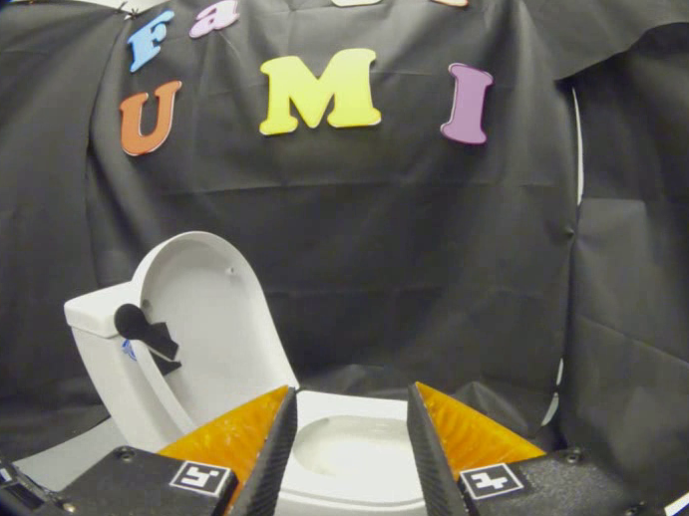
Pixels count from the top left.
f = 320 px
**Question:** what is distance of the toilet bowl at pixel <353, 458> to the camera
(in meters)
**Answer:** 0.538 meters

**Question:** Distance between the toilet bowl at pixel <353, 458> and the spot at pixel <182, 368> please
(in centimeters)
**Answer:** 39.9 centimeters

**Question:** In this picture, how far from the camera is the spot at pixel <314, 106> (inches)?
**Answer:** 37.0 inches

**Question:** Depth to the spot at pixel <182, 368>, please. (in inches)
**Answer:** 17.8 inches

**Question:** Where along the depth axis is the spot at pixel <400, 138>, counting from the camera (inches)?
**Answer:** 37.3 inches

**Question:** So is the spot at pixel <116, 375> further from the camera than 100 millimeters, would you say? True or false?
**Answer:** true

